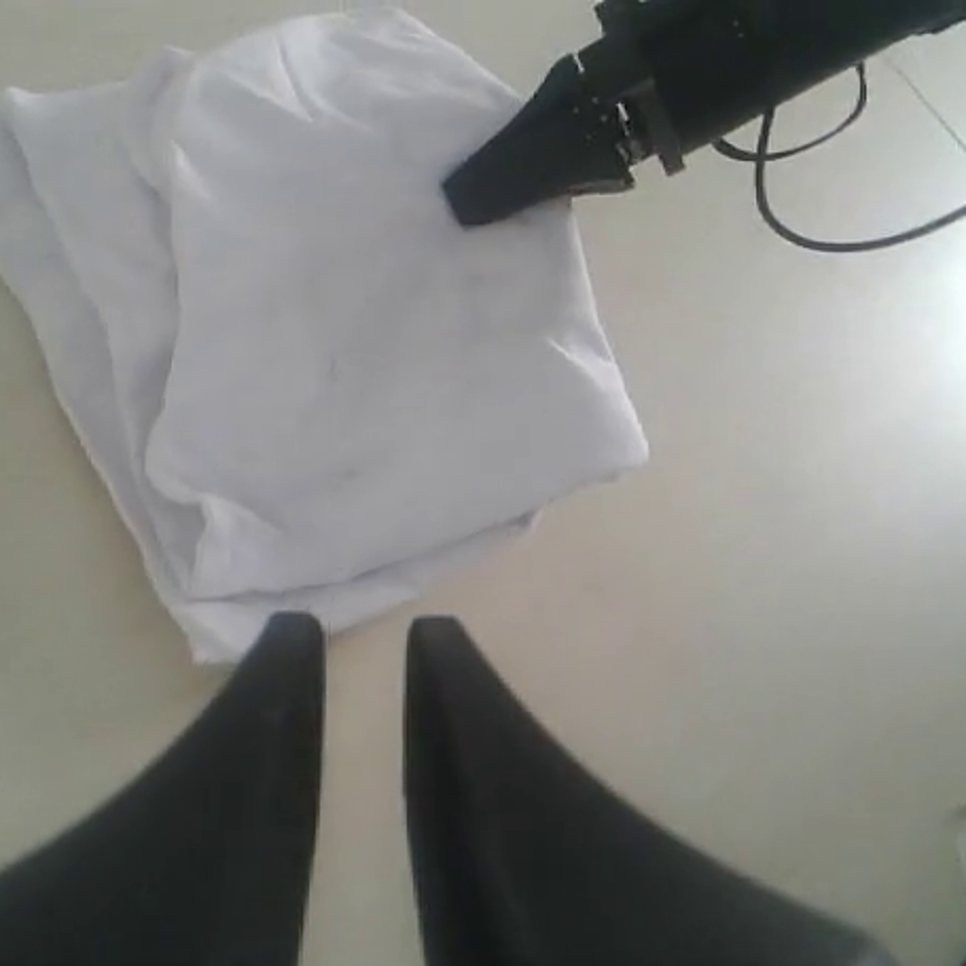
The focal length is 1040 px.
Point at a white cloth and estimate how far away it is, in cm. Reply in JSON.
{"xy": [295, 435], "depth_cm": 41.4}
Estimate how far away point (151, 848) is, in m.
0.068
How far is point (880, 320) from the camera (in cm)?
68.7
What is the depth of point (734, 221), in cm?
68.7
